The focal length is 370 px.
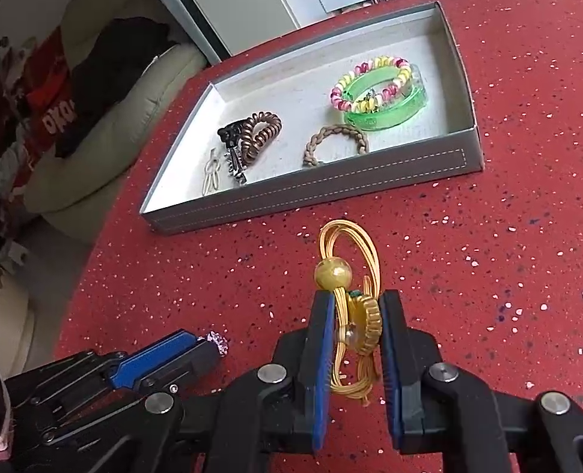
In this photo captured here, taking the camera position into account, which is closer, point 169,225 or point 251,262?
point 251,262

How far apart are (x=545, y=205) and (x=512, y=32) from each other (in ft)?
0.69

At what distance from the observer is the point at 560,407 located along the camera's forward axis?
0.183ft

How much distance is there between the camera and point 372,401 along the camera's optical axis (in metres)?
0.17

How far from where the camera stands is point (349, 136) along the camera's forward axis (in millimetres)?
284

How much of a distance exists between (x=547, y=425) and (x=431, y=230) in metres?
0.16

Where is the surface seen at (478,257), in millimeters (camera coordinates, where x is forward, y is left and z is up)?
(180, -100, -13)

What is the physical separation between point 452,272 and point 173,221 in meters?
0.24

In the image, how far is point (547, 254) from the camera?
158 mm

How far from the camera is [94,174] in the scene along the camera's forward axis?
3.749 feet

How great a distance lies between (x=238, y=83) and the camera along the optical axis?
1.402 ft

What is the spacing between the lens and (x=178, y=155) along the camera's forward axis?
0.38 metres

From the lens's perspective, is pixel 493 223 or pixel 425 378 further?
pixel 493 223

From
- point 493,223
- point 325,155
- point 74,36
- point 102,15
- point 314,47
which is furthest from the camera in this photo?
point 74,36

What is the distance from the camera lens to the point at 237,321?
0.24m

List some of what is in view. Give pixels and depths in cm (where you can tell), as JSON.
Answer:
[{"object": "gold cord ornament", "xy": [348, 280]}, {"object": "grey tray", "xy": [316, 194], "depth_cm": 25.6}, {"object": "green bangle", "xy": [381, 96]}]

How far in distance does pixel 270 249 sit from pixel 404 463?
0.555 feet

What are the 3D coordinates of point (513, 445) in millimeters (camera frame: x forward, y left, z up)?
(59, -44, -46)
